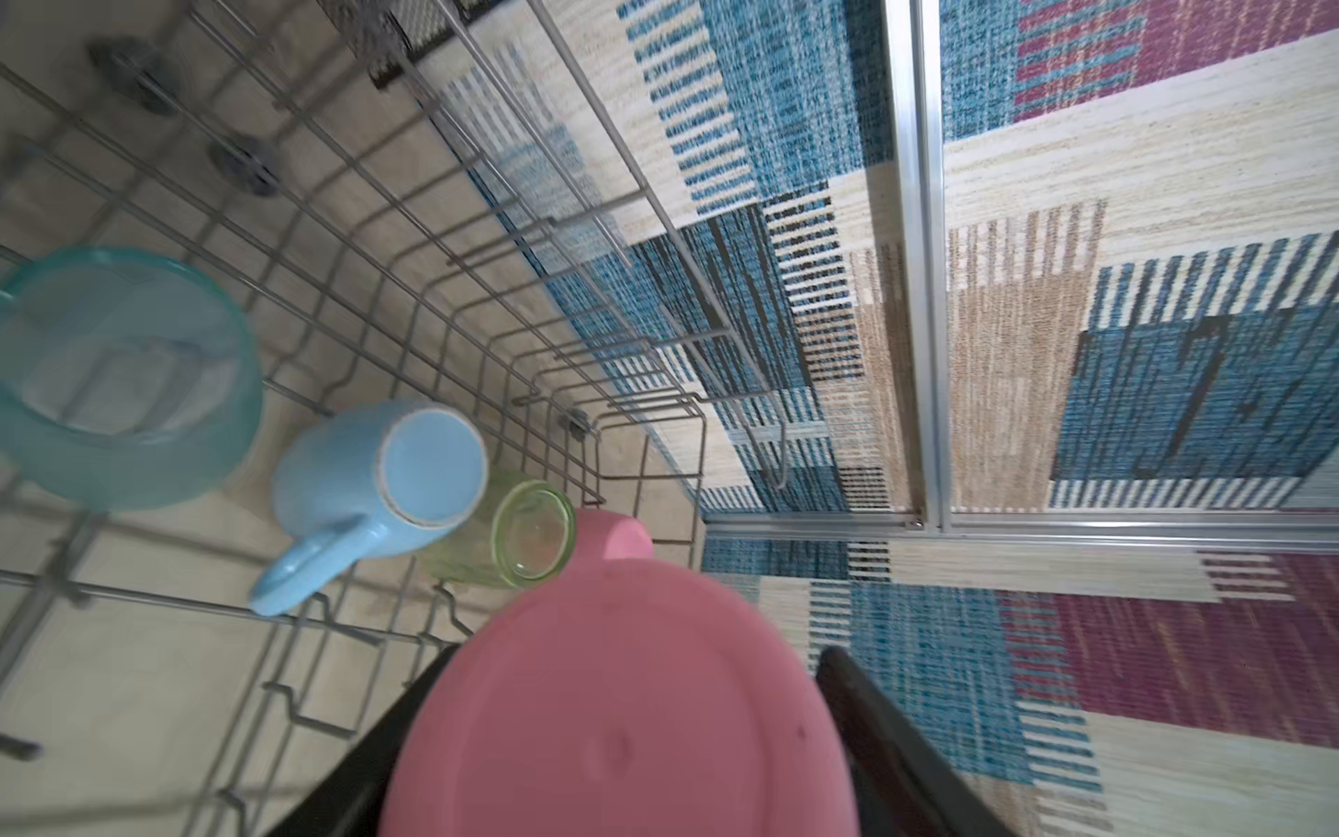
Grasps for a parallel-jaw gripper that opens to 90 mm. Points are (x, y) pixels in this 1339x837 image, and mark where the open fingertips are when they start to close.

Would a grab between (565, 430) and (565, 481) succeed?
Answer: No

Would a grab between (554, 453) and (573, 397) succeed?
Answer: Yes

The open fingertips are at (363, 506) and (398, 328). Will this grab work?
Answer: No

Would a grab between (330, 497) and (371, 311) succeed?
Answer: No

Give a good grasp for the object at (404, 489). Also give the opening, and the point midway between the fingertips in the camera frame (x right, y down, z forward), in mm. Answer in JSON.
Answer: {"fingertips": [[350, 394], [427, 557]], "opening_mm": 88, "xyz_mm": [-126, 36, 235]}

